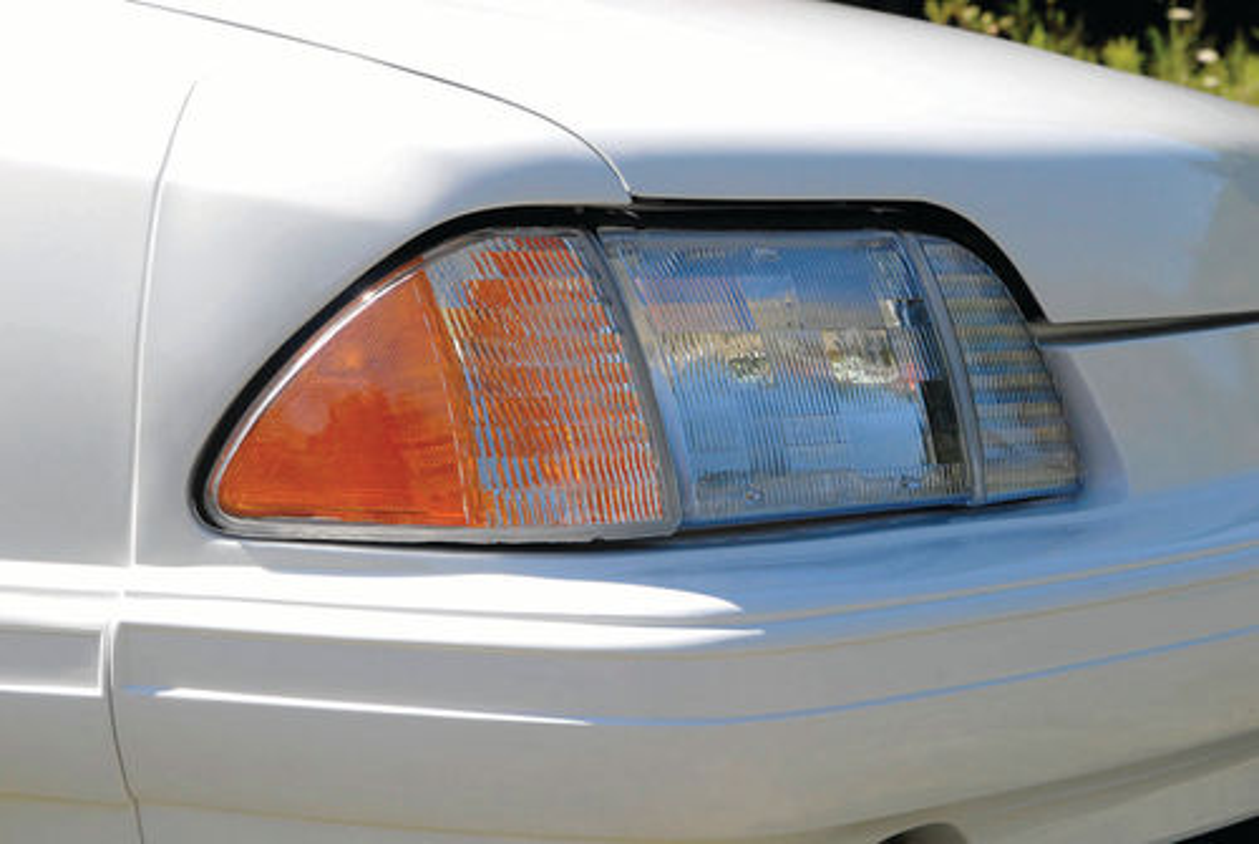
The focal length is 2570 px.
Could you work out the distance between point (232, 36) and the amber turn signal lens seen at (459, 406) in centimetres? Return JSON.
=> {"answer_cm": 25}
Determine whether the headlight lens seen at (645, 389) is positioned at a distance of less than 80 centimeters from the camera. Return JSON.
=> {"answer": false}
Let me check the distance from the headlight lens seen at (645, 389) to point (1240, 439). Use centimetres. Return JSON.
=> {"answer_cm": 39}
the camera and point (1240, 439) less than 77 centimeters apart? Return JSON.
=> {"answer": false}
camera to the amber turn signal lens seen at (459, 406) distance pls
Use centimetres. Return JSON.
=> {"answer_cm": 133}
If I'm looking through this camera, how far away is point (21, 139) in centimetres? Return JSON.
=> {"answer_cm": 136}
